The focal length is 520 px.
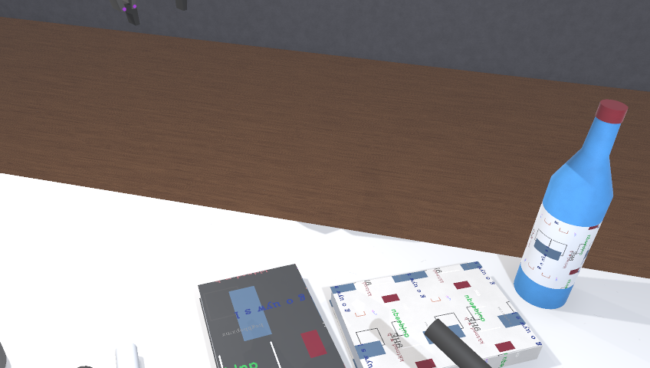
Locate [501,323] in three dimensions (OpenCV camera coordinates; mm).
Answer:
(231, 182, 678)

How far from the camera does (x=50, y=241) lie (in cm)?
79.9

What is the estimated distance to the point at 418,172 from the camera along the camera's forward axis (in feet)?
8.622

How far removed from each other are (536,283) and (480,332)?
0.412ft

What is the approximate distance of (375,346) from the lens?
0.635 meters

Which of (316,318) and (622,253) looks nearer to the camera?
(316,318)

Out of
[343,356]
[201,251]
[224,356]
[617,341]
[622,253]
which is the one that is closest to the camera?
[224,356]

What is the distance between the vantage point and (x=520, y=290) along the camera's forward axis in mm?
756

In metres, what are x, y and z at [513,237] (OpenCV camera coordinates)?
(0.815, 0.230, 2.237)

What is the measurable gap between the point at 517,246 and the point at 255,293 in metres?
1.744

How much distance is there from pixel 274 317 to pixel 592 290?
0.480 meters

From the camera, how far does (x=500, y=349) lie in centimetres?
64.2

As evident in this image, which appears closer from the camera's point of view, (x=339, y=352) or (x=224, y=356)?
(x=224, y=356)

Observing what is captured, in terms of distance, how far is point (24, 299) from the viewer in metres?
0.701

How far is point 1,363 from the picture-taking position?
602mm

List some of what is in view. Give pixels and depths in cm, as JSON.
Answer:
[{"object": "bottle", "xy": [570, 215], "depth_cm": 65.2}]

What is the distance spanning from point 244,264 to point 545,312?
439 mm

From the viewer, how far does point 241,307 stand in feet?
2.217
